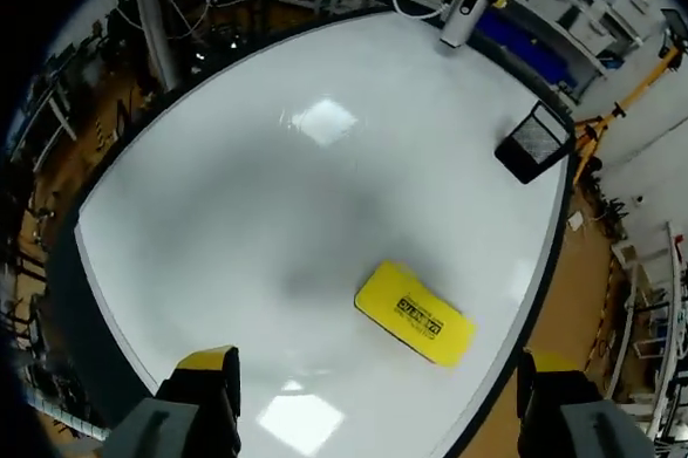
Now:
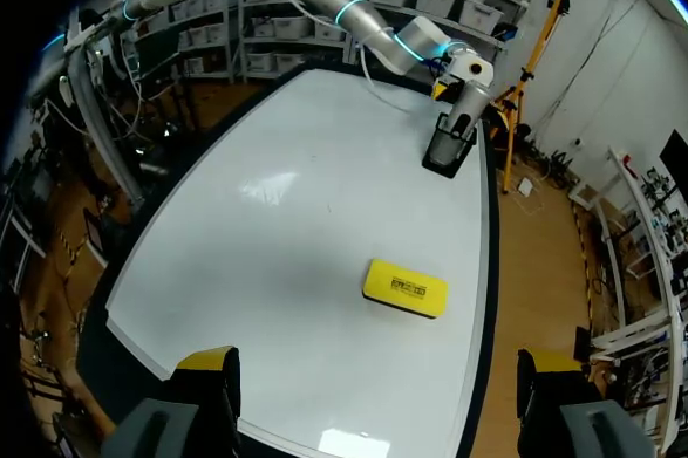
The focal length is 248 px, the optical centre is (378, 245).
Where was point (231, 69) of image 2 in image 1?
[319, 2]
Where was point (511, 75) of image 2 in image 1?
[603, 104]
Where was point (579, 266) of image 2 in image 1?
[594, 321]
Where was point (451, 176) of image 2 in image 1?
[525, 182]
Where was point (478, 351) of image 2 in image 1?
[469, 418]
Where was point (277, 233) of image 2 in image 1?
[277, 177]
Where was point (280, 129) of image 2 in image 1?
[336, 57]
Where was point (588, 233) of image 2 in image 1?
[615, 293]
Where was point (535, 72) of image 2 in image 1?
[627, 111]
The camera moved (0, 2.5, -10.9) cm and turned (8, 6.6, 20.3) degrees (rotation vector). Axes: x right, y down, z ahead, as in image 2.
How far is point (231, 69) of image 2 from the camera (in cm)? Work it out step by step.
Match in image 1: (319, 2)
Lens distortion: too large to triangulate
Estimated depth ≈ 183.2 cm
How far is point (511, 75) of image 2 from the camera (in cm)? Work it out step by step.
Match in image 1: (603, 104)
Lens distortion: too large to triangulate
Estimated depth ≈ 163.5 cm
